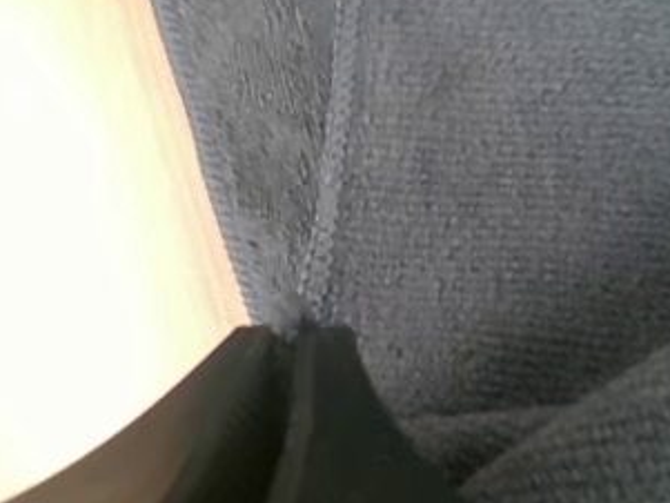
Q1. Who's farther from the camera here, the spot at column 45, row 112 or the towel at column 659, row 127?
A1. Comparing the spot at column 45, row 112 with the towel at column 659, row 127, the object at greater depth is the spot at column 45, row 112.

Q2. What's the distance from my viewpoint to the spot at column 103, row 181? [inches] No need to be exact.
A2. The distance between the lens and the spot at column 103, row 181 is 8 in.

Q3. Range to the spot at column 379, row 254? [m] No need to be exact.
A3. The camera is separated from the spot at column 379, row 254 by 0.18 m.

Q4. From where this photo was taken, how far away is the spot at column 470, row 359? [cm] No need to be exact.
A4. The range from the camera to the spot at column 470, row 359 is 18 cm.

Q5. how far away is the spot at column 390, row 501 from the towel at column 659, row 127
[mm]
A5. The estimated distance from the spot at column 390, row 501 to the towel at column 659, row 127 is 119 mm.

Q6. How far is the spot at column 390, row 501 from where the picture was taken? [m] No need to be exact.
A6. The spot at column 390, row 501 has a depth from the camera of 0.07 m.

